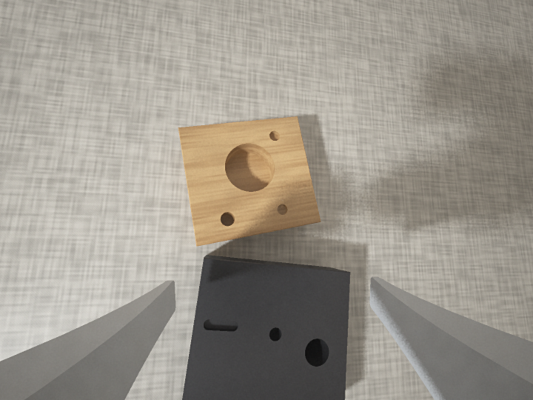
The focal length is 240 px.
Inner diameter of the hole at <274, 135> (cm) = 0.7
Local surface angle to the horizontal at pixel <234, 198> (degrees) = 0
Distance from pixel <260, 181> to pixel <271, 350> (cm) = 10.3
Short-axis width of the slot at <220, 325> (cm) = 0.5
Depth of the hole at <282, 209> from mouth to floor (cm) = 0.3
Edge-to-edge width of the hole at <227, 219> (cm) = 0.9
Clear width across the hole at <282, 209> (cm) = 0.7
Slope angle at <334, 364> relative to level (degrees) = 0
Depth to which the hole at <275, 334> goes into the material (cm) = 1.0
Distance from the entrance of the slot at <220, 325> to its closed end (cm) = 0.3
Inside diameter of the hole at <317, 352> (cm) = 1.5
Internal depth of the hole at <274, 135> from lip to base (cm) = 0.4
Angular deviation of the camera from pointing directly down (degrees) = 14
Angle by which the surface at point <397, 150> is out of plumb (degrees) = 90
